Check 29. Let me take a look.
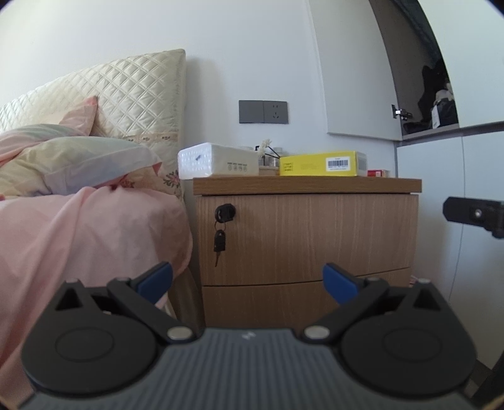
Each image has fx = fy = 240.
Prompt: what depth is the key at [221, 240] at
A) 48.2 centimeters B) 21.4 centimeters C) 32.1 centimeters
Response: C

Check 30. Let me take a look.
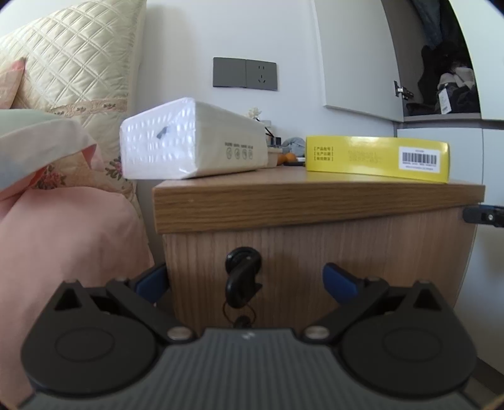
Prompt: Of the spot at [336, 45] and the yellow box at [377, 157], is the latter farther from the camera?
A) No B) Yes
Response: A

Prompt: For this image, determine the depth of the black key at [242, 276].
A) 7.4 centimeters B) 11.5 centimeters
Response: B

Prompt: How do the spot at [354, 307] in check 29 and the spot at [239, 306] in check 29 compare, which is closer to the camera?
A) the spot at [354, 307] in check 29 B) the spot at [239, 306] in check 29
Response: A

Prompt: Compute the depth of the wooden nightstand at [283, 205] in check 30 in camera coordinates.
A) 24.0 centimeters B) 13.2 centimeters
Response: B

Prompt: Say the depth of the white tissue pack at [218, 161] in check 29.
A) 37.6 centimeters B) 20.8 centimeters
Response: A

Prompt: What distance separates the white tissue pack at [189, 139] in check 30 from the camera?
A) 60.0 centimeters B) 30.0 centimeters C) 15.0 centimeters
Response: C

